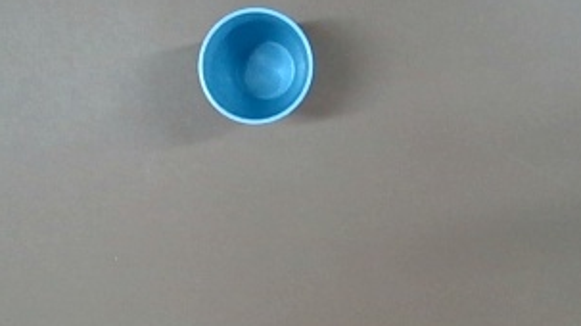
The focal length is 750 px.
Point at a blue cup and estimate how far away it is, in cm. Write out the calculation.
Pixel: (254, 66)
Opposite edges: (198, 66), (313, 66)
Size in pixels = 313 - 198 = 115 px
Physical size ≈ 8.1 cm
Depth = focal length · physical size / size in pixels = 750 · 8.1 / 115 = 52.8 cm
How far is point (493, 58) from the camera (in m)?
0.604
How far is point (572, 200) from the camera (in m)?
0.618
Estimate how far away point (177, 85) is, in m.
0.607
